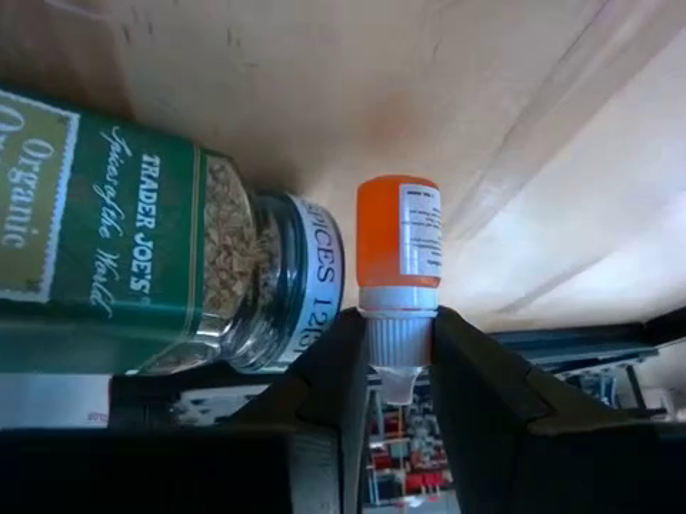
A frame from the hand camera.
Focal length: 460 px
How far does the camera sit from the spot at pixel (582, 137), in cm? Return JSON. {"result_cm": 11.4}
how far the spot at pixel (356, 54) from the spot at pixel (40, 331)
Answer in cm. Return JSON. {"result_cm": 6.9}
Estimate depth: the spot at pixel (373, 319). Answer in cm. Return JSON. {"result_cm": 9.8}
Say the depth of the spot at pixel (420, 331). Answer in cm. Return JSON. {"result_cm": 9.7}
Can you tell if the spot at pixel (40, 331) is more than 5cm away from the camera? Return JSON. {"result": true}
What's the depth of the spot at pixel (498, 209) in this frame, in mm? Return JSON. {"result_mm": 142}
